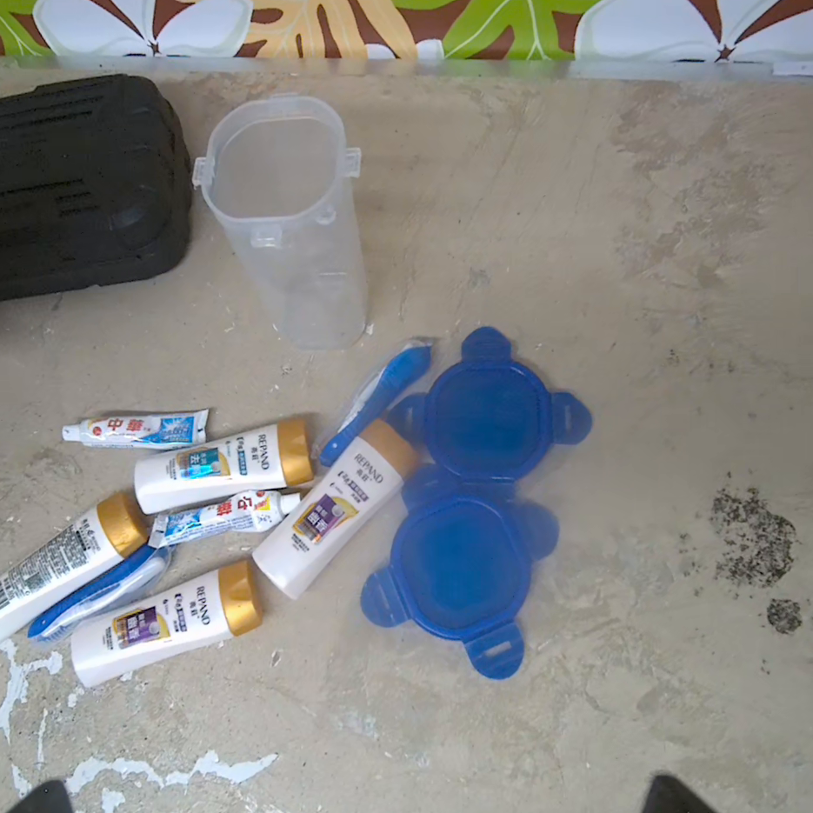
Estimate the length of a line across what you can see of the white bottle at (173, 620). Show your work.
Actual size: about 11.9 cm
Edge pixels: (72, 657), (253, 593)
Apparent size = sqrt((253 - 72)^2 + (657 - 593)^2) = 192 px
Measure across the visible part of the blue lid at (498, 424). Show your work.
Actual size: about 8.4 cm
Edge pixels: (441, 375), (540, 460)
Apparent size = sqrt((540 - 441)^2 + (460 - 375)^2) = 130 px
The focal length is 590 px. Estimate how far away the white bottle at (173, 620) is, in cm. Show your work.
Depth = focal length * actual size / apparent size = 590 * 11.9 / 192 = 36.6 cm
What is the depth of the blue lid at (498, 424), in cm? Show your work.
Depth = focal length * actual size / apparent size = 590 * 8.4 / 130 = 38.1 cm
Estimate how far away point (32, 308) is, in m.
0.480
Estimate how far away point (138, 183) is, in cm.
41.2
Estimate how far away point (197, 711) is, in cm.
37.1
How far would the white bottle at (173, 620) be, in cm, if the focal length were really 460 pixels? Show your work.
Depth = focal length * actual size / apparent size = 460 * 11.9 / 192 = 28.5 cm
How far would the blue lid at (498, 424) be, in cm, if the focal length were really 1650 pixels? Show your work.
Depth = focal length * actual size / apparent size = 1650 * 8.4 / 130 = 106.6 cm
